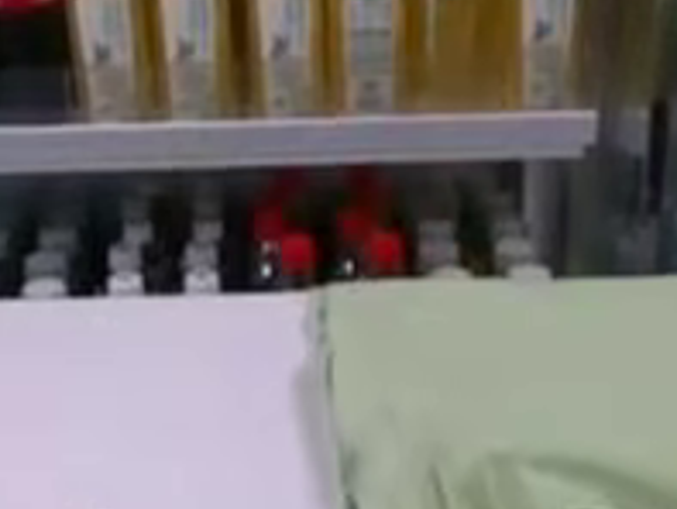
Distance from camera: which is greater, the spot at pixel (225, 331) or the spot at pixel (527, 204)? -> The spot at pixel (527, 204)
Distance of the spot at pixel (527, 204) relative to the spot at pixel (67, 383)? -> Approx. 0.887m
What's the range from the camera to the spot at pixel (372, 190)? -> Approx. 1.119m
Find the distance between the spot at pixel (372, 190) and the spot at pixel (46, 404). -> Approx. 0.782m
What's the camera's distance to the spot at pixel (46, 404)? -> Approx. 0.355m
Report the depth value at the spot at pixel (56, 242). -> Approx. 1.095m
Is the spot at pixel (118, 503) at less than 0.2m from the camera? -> No
